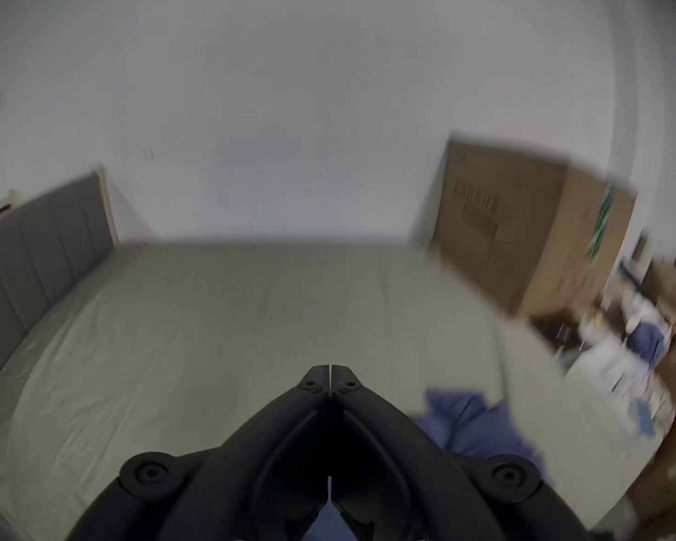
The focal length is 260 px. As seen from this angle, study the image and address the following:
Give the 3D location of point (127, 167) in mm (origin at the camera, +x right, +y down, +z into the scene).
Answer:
(-892, -423, 809)

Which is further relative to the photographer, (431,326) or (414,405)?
(431,326)

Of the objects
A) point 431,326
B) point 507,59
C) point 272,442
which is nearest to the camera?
point 272,442

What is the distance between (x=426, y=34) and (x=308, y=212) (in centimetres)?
90.6

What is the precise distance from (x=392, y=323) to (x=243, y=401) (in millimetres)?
395

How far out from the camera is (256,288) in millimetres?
734

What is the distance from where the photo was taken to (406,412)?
426 mm

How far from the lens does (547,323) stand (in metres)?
0.649

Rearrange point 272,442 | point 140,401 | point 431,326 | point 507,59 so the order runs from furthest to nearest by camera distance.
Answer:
point 507,59
point 431,326
point 140,401
point 272,442

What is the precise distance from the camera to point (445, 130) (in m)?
0.928

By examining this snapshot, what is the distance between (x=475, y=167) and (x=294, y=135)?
2.212ft

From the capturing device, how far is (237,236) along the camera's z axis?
104.1 cm

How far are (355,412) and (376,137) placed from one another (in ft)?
3.353

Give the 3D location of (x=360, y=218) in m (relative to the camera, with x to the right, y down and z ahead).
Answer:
(0.096, -0.217, 1.083)

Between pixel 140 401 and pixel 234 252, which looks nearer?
pixel 140 401

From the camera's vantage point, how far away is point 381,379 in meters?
0.491

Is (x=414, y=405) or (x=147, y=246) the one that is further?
(x=147, y=246)

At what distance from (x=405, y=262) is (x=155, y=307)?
2.736 feet

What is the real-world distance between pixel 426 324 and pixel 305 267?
0.428 meters

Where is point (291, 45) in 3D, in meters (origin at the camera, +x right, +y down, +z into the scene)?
(-0.166, -0.812, 0.702)

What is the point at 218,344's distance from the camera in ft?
1.750

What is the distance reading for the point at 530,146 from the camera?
98.9 centimetres

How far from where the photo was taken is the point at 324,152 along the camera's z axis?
3.040 ft
